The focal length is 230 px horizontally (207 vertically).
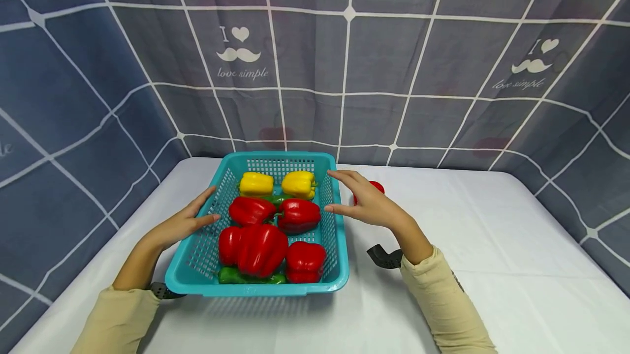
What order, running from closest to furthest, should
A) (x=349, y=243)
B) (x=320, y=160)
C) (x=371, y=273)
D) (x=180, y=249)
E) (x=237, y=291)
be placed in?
1. (x=237, y=291)
2. (x=180, y=249)
3. (x=371, y=273)
4. (x=349, y=243)
5. (x=320, y=160)

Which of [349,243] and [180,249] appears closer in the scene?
[180,249]

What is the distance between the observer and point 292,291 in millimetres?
317

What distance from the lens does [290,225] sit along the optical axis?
1.519 feet

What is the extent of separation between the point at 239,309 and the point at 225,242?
0.409ft

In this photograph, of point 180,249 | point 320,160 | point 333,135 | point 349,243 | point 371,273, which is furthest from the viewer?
point 333,135

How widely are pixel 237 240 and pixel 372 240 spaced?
0.903 feet

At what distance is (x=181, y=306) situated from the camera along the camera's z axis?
38.3 centimetres

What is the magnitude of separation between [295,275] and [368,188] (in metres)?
0.192

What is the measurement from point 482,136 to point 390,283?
500 mm

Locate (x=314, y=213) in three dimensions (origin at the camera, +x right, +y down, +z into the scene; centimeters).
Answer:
(-0.7, 9.1, 50.2)

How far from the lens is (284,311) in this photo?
383mm

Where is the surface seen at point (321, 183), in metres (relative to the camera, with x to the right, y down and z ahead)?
(0.009, 0.019, 0.574)

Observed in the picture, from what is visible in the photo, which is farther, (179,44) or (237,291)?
(179,44)

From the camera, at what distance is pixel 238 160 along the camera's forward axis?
21.77 inches

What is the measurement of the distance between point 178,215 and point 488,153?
31.50 inches

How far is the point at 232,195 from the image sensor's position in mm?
526

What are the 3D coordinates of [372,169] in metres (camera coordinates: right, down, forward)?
(0.169, -0.026, 0.700)

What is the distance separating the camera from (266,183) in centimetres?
53.9

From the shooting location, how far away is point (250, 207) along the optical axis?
1.502 ft

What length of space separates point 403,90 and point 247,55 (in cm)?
35.9

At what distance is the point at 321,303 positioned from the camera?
393 millimetres
